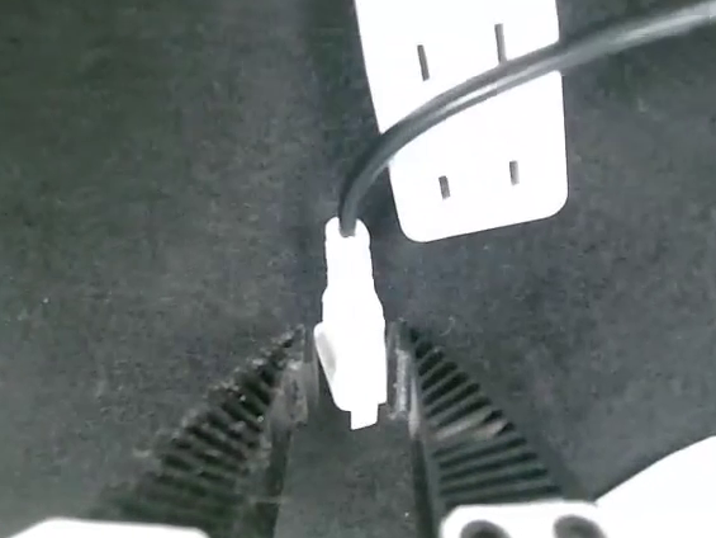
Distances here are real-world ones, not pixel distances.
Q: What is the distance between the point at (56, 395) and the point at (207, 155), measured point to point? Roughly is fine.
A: ~78 mm
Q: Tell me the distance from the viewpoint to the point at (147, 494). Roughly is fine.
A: ~85 mm
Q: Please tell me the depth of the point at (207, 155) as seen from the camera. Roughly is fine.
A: ~120 mm
